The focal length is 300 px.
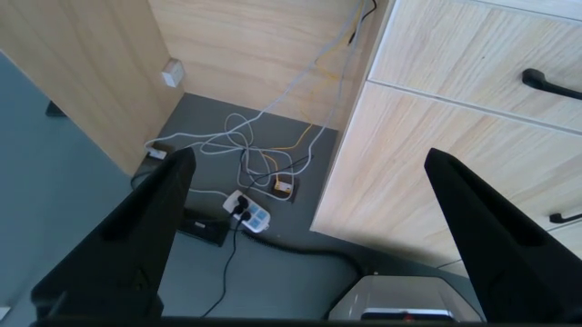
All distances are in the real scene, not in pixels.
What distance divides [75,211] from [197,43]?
28.10 inches

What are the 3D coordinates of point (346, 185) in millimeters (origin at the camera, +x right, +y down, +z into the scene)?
(125, 43, 684)

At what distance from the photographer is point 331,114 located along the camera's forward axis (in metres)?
1.160

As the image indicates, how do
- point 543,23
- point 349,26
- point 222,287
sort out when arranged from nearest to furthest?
1. point 543,23
2. point 349,26
3. point 222,287

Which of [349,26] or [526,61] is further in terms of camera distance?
[349,26]

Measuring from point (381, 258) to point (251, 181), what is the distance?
20.91 inches

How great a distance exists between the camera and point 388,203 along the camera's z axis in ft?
2.295

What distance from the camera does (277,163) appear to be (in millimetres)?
1157

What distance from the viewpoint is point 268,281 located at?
0.992 meters

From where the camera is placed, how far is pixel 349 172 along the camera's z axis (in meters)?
0.632

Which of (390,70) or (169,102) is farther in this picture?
(169,102)

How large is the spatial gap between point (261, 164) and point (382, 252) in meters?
0.533

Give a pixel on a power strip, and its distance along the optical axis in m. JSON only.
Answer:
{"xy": [251, 209], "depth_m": 1.070}

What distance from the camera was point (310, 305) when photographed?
3.177ft

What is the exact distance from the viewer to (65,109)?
0.803 m

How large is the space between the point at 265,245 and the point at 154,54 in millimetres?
762

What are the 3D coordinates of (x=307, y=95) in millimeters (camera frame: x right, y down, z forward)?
(61, -259, 1112)

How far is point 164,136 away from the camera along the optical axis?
118.8 centimetres
